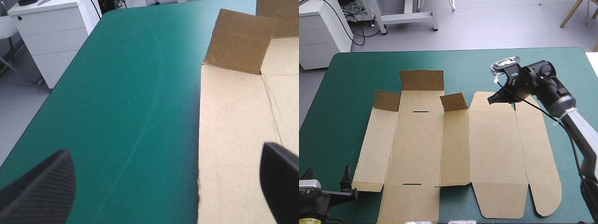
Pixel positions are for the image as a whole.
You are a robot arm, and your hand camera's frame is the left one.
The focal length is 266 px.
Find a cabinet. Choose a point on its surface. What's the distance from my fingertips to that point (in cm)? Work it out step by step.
Where the fingertips would meet: pixel (166, 165), depth ~ 12.0 cm
Cabinet: pixel (58, 28), depth ~ 160.0 cm
Ahead = object depth - fingertip depth = 160.0 - 12.0 = 148.0 cm
Right of the fingertips ~ -63.0 cm
Down from the fingertips ~ -43.3 cm
Total distance = sqrt(ahead**2 + right**2 + down**2) = sqrt(148.0**2 + (-63.0)**2 + (-43.3)**2) = 166.6 cm
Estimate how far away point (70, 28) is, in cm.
160.3
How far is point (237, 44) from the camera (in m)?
0.412
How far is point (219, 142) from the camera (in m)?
0.341
